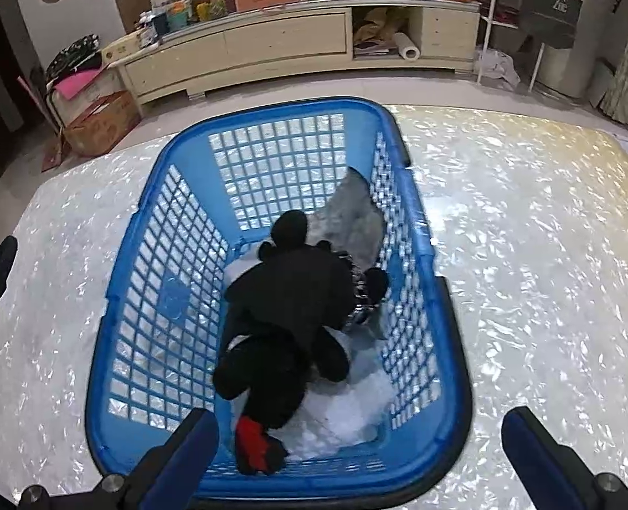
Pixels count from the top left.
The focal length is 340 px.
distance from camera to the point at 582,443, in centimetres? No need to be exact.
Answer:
The z-distance from the camera to the point at 582,443 is 18 cm.
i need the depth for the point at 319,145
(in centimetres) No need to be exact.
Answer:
The estimated depth of the point at 319,145 from the camera is 29 cm.
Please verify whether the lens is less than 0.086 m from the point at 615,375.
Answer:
no
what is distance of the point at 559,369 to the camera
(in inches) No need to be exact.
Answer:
The distance between the lens and the point at 559,369 is 9 in.
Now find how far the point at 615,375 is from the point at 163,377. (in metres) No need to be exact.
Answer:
In the real scene, the point at 163,377 and the point at 615,375 are separated by 0.39 m, point to point.
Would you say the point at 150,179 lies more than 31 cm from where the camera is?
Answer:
no
